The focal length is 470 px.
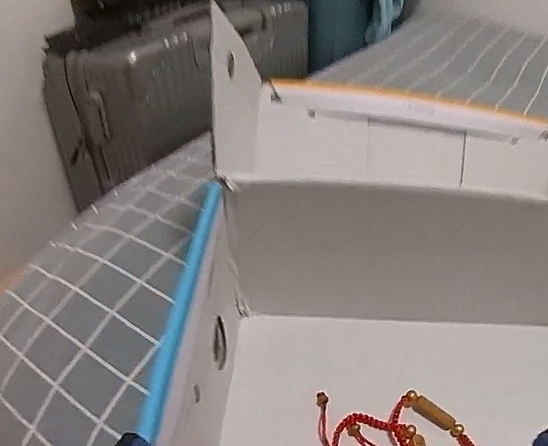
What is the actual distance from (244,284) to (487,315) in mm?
182

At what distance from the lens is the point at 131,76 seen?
1.942 feet

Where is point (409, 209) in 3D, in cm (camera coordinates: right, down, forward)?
(8.1, -0.9, 27.8)

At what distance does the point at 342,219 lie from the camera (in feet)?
0.942

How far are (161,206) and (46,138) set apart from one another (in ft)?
1.503

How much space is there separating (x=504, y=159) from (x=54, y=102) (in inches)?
26.75

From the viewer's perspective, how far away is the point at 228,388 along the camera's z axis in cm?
29.2

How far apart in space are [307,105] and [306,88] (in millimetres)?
21

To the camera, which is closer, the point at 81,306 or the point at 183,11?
the point at 81,306

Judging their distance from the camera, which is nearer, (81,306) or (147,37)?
(81,306)

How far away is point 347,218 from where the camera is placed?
28.6 cm

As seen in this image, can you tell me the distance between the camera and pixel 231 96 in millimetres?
327

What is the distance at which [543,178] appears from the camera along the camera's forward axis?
1.565 feet

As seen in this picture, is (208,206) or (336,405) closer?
(208,206)

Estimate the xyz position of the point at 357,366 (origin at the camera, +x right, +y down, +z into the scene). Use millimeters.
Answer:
(56, 97, 306)

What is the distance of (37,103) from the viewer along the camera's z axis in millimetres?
736

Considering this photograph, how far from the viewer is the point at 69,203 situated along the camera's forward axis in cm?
85.8

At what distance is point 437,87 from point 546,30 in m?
0.521

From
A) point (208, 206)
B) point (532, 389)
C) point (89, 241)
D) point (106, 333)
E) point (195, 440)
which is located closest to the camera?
point (195, 440)

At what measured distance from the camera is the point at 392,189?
0.271 meters

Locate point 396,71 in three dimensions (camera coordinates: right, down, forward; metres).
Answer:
(0.224, -0.299, 0.857)

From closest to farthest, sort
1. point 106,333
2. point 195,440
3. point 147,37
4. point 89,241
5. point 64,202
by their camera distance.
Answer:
point 195,440 < point 106,333 < point 89,241 < point 147,37 < point 64,202

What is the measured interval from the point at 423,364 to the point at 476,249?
8.8 cm
